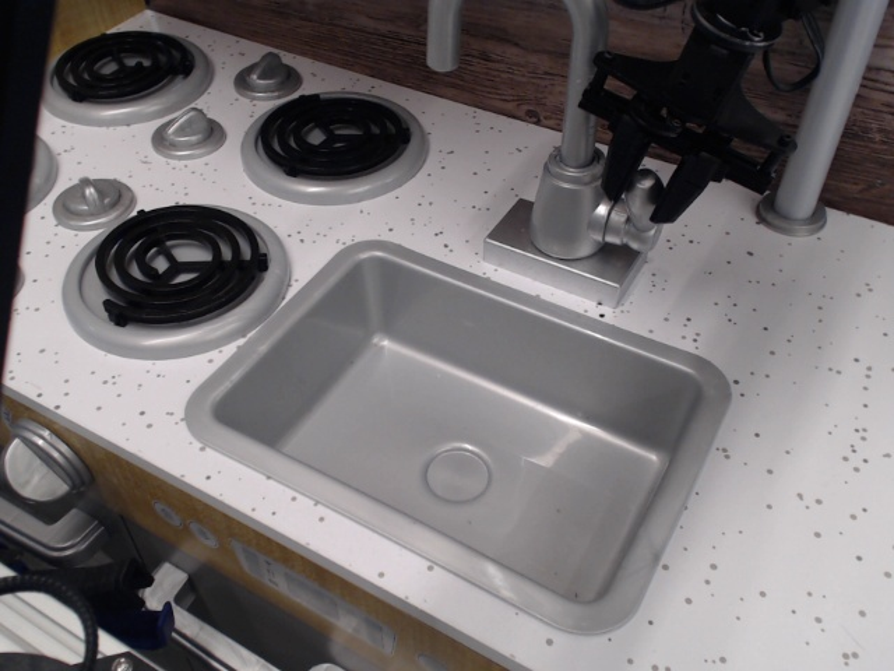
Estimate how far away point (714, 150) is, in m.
0.40
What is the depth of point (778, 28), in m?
0.36
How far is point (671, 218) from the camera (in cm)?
43.5
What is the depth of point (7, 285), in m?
0.14
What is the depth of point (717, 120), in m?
0.39
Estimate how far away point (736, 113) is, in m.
0.40
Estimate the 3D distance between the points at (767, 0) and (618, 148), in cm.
9.9
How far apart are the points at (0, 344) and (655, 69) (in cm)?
34.2
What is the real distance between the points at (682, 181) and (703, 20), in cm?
8.2
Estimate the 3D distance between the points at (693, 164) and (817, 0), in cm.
8.6
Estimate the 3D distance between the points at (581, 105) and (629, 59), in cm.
3.1
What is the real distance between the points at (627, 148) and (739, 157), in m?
0.05
